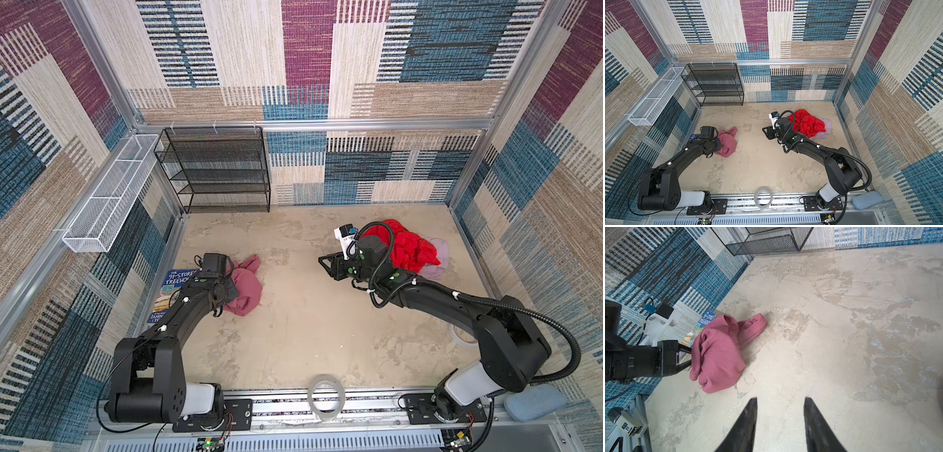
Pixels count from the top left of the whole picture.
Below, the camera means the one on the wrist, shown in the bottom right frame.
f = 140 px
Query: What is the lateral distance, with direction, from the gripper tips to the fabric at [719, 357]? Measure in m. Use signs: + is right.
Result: -0.134
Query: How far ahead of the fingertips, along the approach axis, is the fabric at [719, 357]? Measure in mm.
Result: 184
